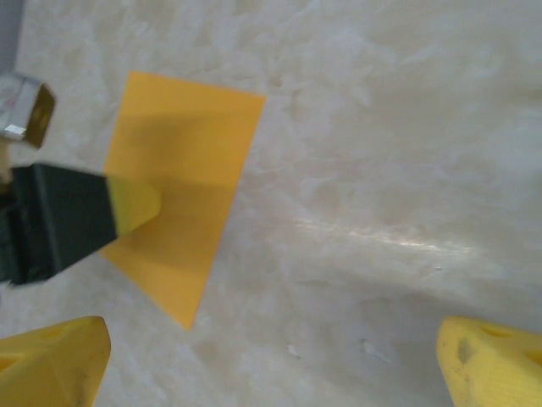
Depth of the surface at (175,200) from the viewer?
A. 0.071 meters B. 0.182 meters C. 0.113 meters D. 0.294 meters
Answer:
D.
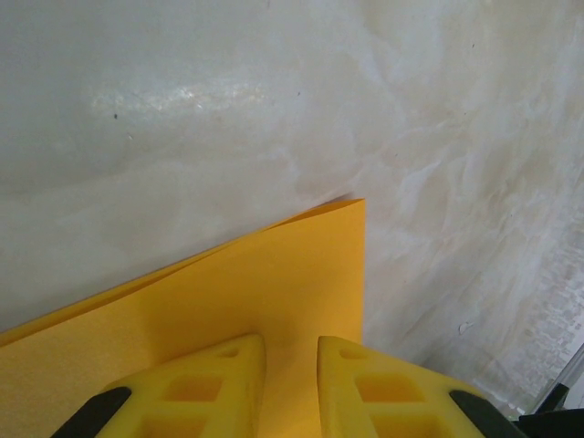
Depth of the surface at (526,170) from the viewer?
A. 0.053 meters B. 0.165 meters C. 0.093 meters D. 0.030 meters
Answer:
B.
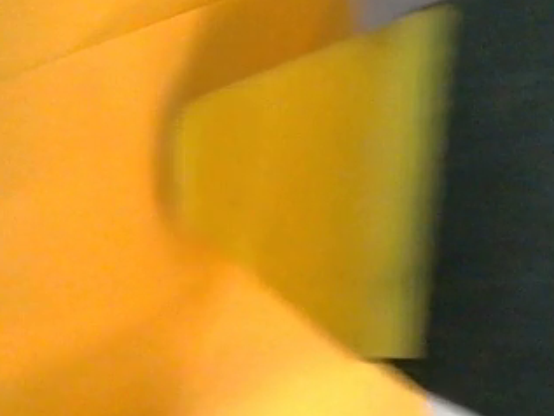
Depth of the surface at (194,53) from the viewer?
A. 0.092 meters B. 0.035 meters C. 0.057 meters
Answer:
A.
